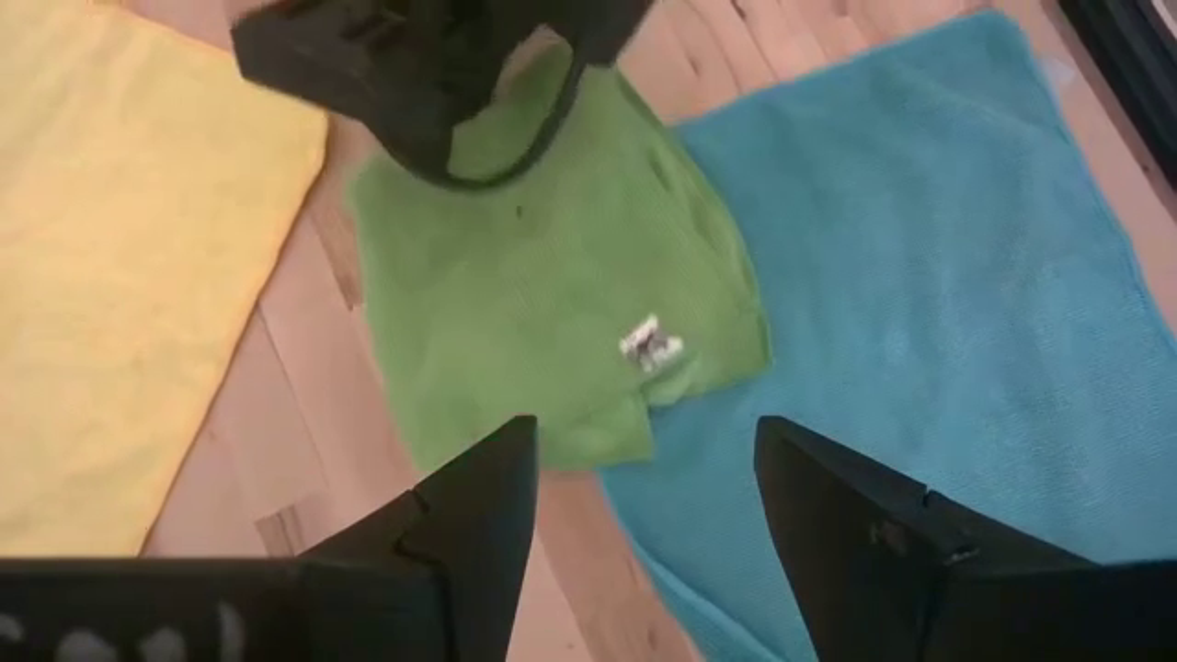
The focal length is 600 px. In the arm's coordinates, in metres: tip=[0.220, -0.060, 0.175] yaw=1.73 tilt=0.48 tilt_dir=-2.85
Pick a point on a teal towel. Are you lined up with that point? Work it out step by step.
Teal towel: pixel (920, 276)
Going straight down, the gripper lands at: (637, 416)
Error right in the image ≈ 0.140 m
Error up in the image ≈ 0.070 m
Image right, in the arm's axes = (cos(yaw), sin(yaw)) = (cos(1.73), sin(1.73)) = (-0.159, 0.987)
Image up, in the arm's axes = (-sin(yaw), cos(yaw)) = (-0.987, -0.159)
Move = error right × image right + error up × image up = 0.140 × (-0.159, 0.987) + 0.070 × (-0.987, -0.159) = (-0.091, 0.127) m
Target = tip + move = (0.220, -0.060) + (-0.091, 0.127) = (0.129, 0.067) m
Distance to move = √((-0.091)² + 0.127²) = 0.156 m
Lined up (within 0.02 m)? 0.156 ≥ 0.02, so no
